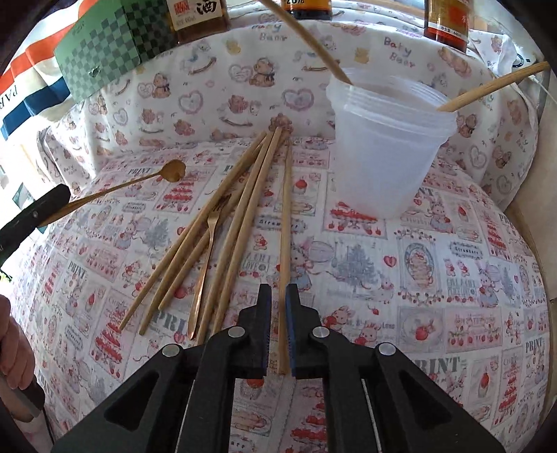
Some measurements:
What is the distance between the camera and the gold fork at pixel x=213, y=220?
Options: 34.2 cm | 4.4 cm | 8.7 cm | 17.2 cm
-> 17.2 cm
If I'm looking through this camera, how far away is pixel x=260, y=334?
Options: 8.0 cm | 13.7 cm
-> 8.0 cm
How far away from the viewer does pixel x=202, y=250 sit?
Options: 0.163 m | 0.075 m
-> 0.163 m
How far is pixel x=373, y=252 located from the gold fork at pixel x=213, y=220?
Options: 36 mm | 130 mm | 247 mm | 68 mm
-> 130 mm
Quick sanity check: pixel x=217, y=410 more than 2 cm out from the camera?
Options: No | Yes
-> Yes
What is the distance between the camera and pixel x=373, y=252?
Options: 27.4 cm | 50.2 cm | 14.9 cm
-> 14.9 cm
